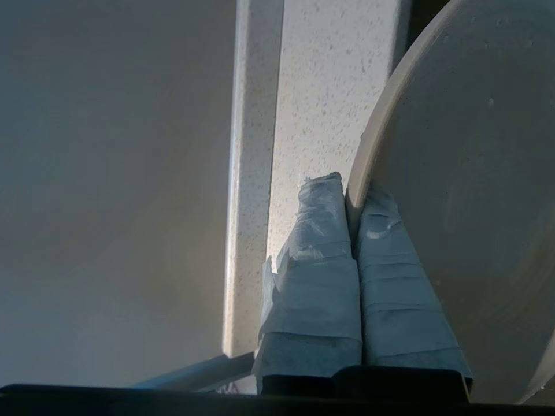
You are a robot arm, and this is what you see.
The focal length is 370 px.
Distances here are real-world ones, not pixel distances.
The segment joining the spot at pixel x=285, y=113 and the spot at pixel x=76, y=289 has a length of 274 millimeters.
The estimated depth of the spot at pixel x=90, y=337 from the camera is 394 millimeters.
The camera is separated from the spot at pixel x=285, y=113 by 404 millimeters.
From where the picture was taken, the spot at pixel x=54, y=315 is about 375 millimeters away.
The spot at pixel x=76, y=289 has a depth from the camera of 378 millimeters.
